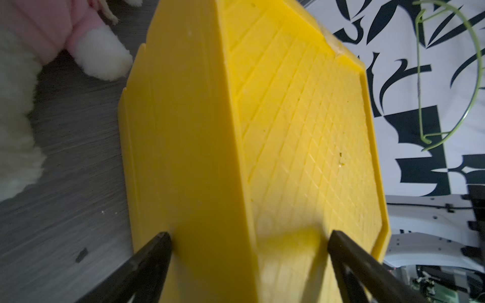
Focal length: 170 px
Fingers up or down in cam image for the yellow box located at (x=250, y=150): up
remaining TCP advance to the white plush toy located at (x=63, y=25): 0.11 m
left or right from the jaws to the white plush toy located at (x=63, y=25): left
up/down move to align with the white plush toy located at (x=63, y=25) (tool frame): up: 0.11 m
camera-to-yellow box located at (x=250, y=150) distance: 0.07 m
